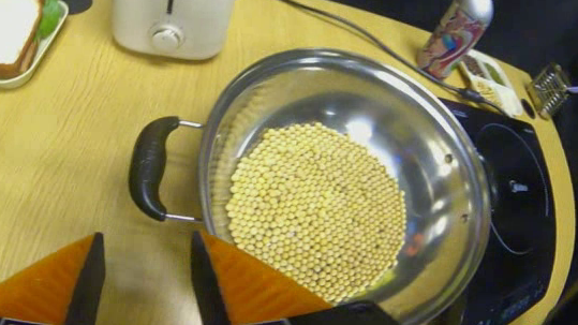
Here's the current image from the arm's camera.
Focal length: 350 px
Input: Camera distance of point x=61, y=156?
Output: 22.5 cm.
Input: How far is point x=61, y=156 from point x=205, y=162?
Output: The distance is about 12.7 cm.
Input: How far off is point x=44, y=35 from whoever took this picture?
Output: Estimated at 25.5 cm.
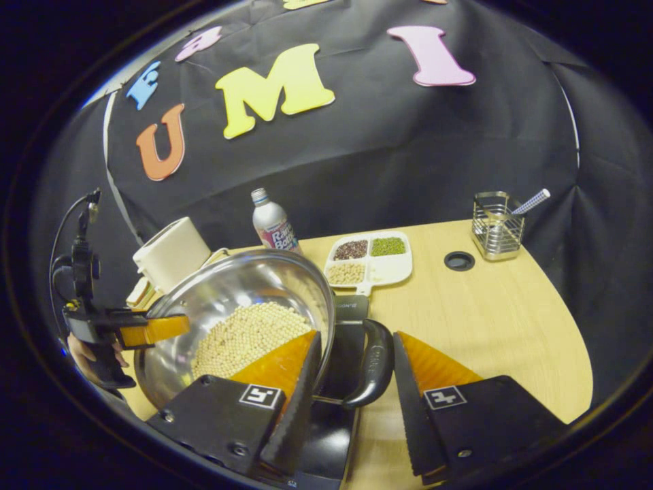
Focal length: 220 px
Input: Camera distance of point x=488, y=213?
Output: 26.4 cm.
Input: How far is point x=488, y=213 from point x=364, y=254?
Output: The distance is about 24.2 cm.
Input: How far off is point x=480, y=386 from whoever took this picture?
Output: Estimated at 5.3 cm.
